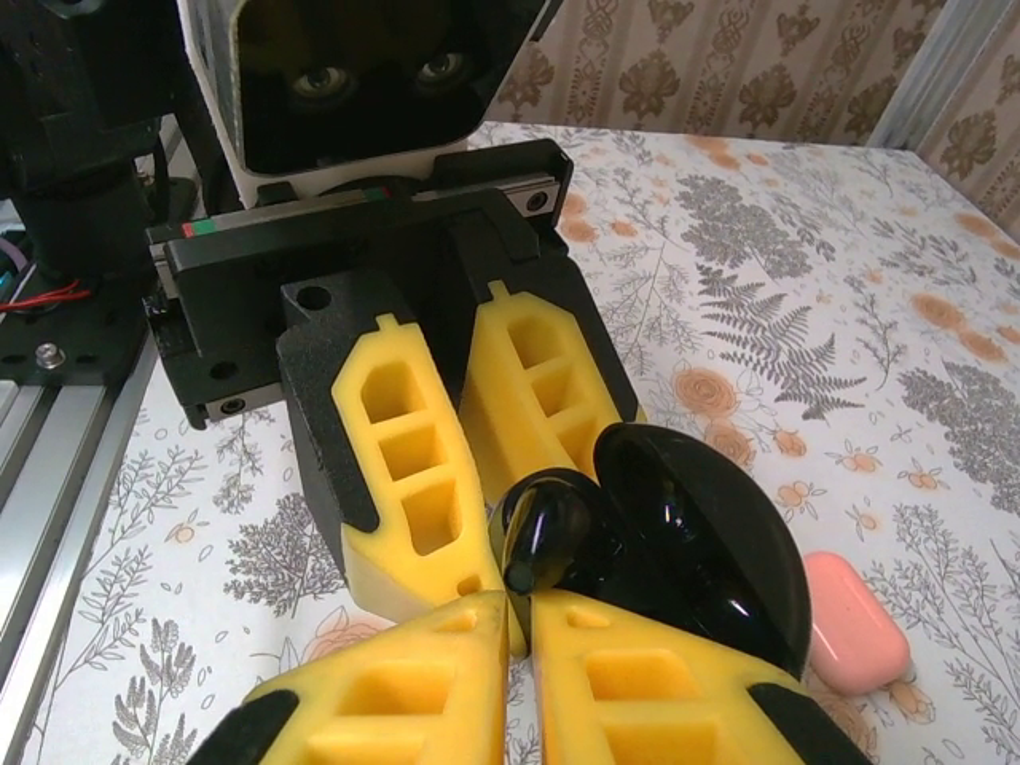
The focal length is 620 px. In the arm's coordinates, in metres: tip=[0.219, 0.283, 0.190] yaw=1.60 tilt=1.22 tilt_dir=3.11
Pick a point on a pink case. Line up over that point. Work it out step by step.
Pink case: at (858, 646)
Spot straight below the gripper: (522, 619)
Offset right in the picture ≈ 0.171 m
Offset up in the picture ≈ 0.061 m (measured in the arm's xy plane; from this camera angle, the point appears below the landing spot)
Picture right, in the arm's axes = (cos(yaw), sin(yaw)) = (cos(1.60), sin(1.60)) = (-0.029, 1.000)
Picture up, in the arm's axes = (-sin(yaw), cos(yaw)) = (-1.000, -0.029)
Move = offset right · picture right + offset up · picture up = 0.171 · (-0.029, 1.000) + 0.061 · (-1.000, -0.029) = (-0.066, 0.169) m
Goal = tip + move = (0.219, 0.283) + (-0.066, 0.169) = (0.153, 0.452) m
Length of the move = √((-0.066)² + 0.169²) = 0.181 m
Lined up to begin with (within 0.02 m)? 0.181 ≥ 0.02, so no
